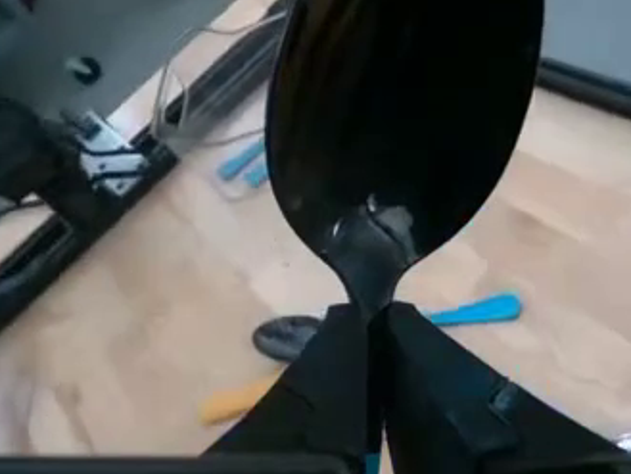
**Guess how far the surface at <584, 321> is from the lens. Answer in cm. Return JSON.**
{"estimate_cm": 41.5}

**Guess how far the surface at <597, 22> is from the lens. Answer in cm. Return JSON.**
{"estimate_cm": 172.3}

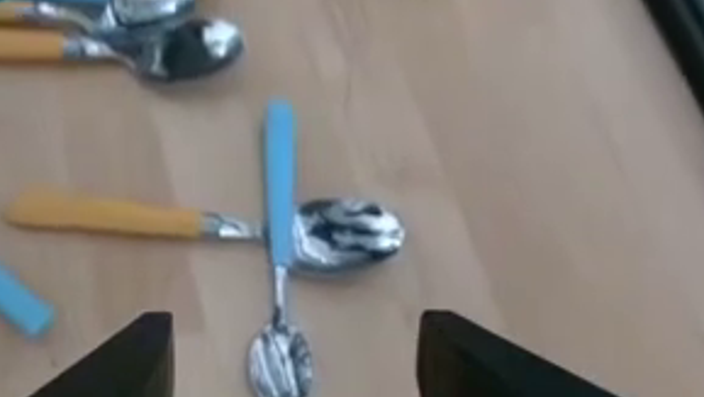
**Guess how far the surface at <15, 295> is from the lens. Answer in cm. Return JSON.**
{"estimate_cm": 33.7}

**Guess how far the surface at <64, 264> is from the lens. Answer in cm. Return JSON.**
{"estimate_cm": 35.7}

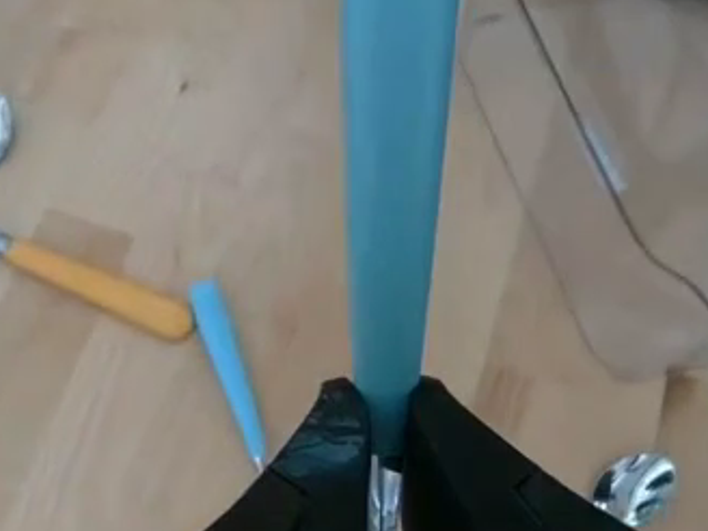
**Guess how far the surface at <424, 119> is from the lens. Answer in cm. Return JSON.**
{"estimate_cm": 9.0}

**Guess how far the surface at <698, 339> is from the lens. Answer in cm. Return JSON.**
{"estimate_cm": 38.1}

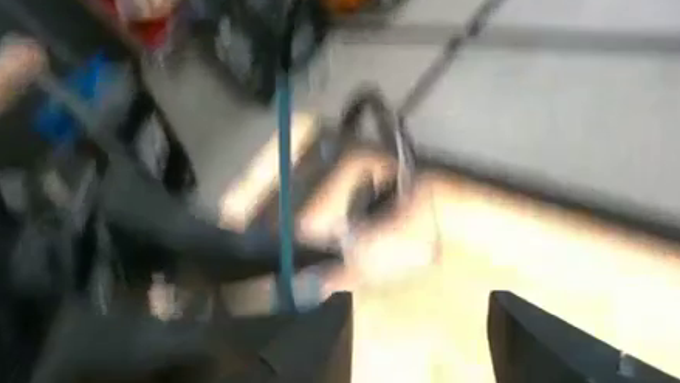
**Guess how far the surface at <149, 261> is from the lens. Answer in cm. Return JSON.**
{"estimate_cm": 17.0}

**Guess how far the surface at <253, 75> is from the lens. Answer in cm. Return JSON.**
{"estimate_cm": 285.6}

